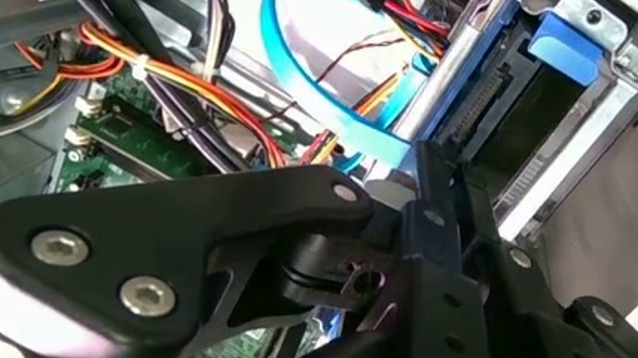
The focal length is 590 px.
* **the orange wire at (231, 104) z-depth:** 9 in
